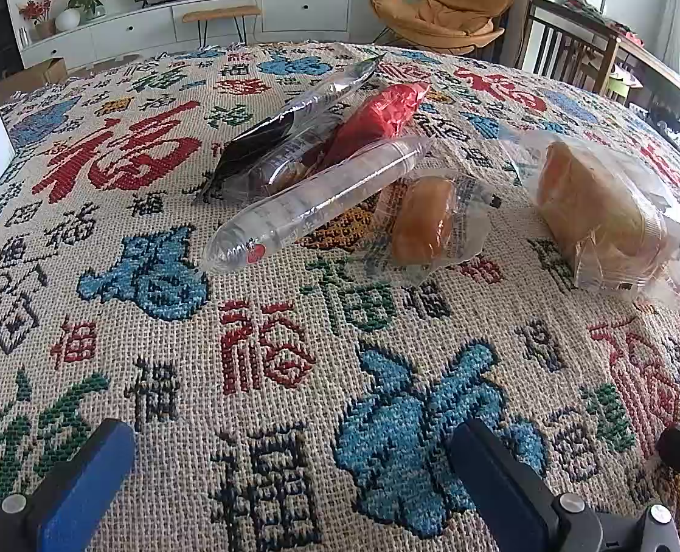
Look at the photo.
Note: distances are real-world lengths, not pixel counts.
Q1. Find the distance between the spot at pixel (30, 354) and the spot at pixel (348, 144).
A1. 0.178 m

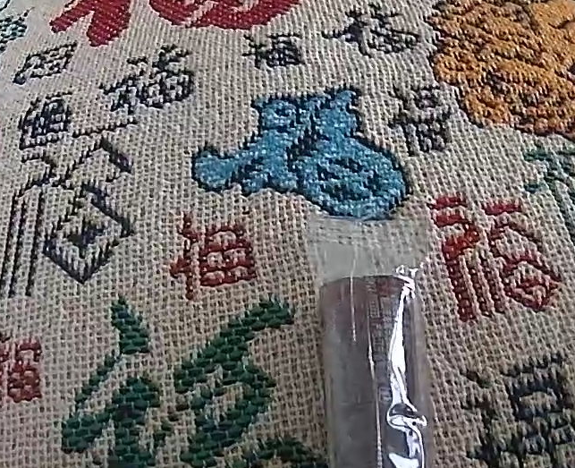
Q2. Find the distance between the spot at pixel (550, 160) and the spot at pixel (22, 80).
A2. 0.188 m

